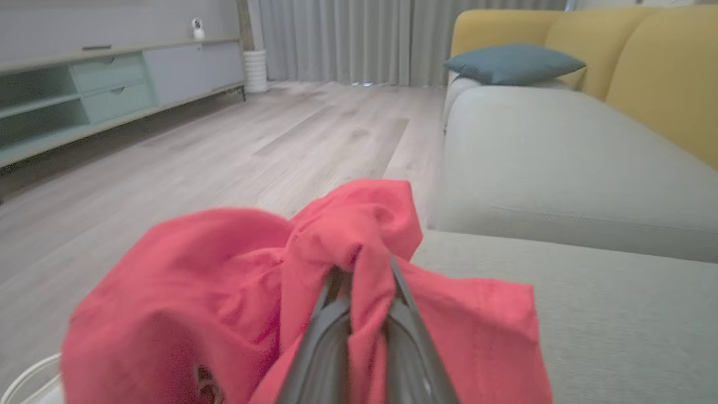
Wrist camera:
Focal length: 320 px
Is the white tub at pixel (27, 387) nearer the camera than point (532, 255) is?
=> nope
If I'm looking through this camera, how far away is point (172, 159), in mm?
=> 1709 millimetres
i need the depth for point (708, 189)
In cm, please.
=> 53.5 centimetres
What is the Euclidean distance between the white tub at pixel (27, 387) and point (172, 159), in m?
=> 1.436 metres
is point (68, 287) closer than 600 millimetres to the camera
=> nope
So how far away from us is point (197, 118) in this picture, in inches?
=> 95.9 inches
